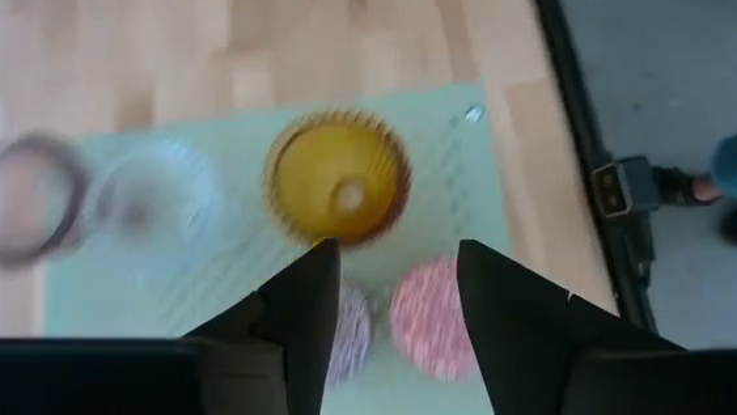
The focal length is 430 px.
pointing line of jaws within 0.05 m of the amber cup at (337, 180)
yes
Aligning with the pink cup at (440, 318). Lateral correction? Vertical correction?
0.033 m to the right; 0.087 m down
From the tips of the fingers, how far is it to the mauve cup at (352, 329)?
0.133 m
From the tips of the fingers, how far forward along the approach axis is the pink cup at (440, 318)?
0.089 m
With 0.04 m more along my pointing direction, would I still be short of the amber cup at (337, 180)?
yes
